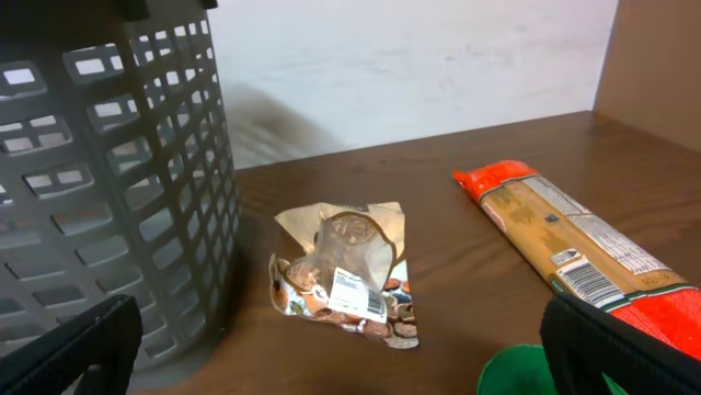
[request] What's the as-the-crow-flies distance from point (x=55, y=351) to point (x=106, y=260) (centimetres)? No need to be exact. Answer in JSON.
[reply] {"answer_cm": 15}
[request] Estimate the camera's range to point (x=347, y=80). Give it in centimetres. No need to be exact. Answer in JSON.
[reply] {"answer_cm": 58}
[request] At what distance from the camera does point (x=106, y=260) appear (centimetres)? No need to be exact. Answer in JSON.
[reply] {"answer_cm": 19}
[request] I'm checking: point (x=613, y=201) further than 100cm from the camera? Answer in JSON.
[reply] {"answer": false}
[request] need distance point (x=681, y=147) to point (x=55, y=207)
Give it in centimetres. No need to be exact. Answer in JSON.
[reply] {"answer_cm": 71}
